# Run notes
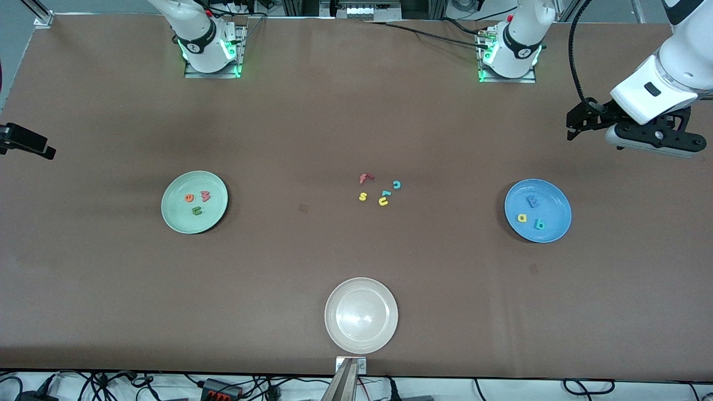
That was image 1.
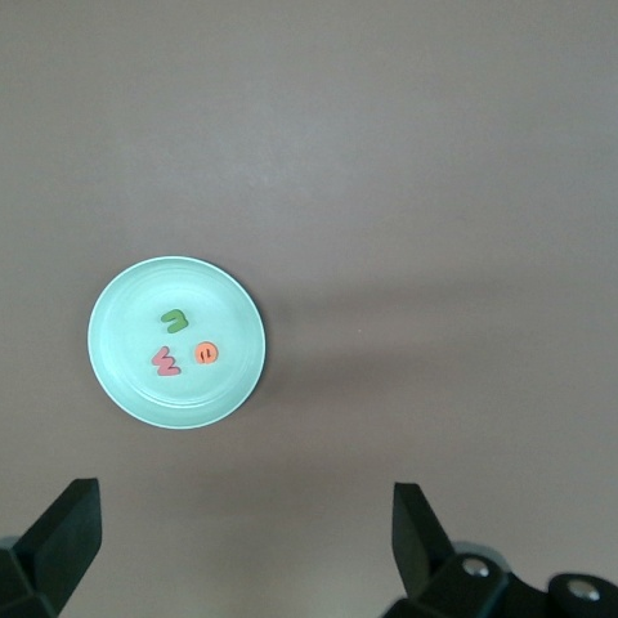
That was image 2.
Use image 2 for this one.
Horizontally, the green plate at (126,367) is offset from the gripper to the left.
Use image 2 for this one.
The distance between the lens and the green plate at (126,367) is 58 cm.
